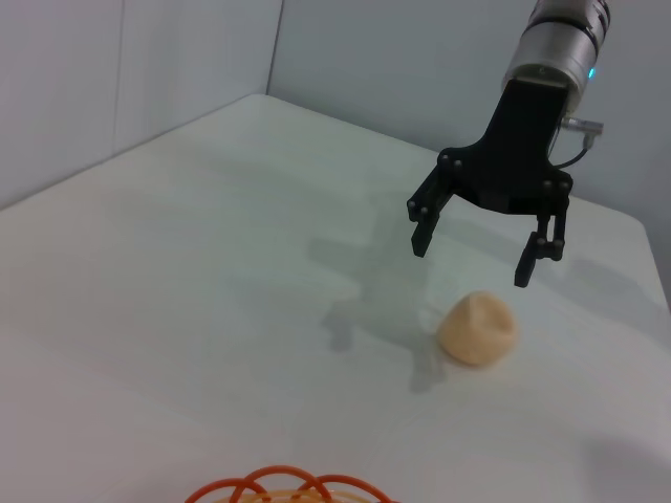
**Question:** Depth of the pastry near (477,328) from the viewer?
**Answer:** Roughly 19.1 inches.

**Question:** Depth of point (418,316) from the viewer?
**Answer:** Roughly 21.6 inches.

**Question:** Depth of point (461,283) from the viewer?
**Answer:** Roughly 24.4 inches.

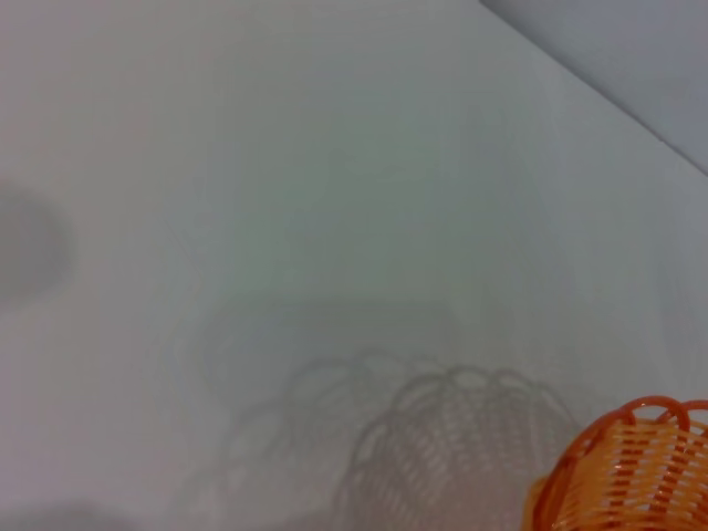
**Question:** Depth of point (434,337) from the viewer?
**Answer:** Roughly 10.7 inches.

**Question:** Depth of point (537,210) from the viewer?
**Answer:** Roughly 14.0 inches.

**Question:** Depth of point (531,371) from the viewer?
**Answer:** Roughly 12.3 inches.

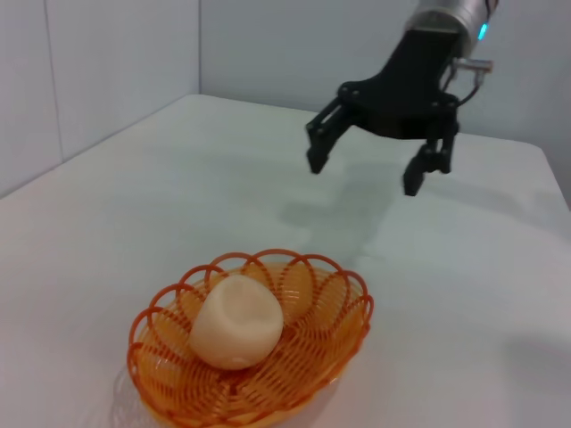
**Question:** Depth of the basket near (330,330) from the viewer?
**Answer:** Roughly 15.4 inches.

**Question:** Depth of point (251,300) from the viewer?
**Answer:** Roughly 14.2 inches.

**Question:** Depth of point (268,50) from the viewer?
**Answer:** Roughly 36.2 inches.

